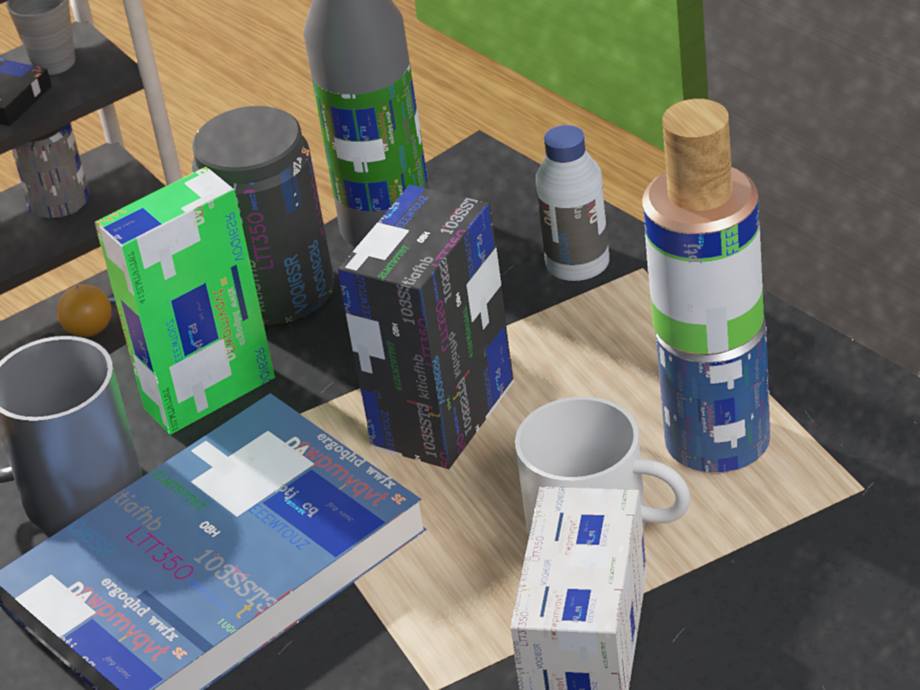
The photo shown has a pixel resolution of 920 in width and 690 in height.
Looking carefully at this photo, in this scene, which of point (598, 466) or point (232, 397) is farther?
point (232, 397)

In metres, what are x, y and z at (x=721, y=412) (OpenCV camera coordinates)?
(0.176, 0.046, 1.646)

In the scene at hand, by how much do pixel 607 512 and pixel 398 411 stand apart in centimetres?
20.9

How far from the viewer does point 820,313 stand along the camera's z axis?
2.283 m

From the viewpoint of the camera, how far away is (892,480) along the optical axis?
1.663 m

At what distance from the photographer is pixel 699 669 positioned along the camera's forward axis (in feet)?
5.097

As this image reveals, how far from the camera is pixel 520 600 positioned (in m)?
1.512

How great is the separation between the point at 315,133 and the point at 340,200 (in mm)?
1638

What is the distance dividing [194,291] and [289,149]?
13.3cm

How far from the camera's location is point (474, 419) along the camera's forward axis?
174.0 cm

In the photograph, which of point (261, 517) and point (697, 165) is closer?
point (697, 165)

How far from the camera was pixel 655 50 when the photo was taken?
3.292 m

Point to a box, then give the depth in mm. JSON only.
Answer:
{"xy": [580, 590], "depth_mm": 1512}

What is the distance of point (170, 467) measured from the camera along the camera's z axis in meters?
1.714

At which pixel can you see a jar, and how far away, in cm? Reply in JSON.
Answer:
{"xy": [272, 206], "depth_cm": 179.2}

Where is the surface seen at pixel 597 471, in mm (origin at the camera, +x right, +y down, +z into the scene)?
(95, 87, 1690)

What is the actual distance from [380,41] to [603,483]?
1.345ft

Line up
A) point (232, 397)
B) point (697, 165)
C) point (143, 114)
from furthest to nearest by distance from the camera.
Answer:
1. point (143, 114)
2. point (232, 397)
3. point (697, 165)

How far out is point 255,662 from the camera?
5.257ft
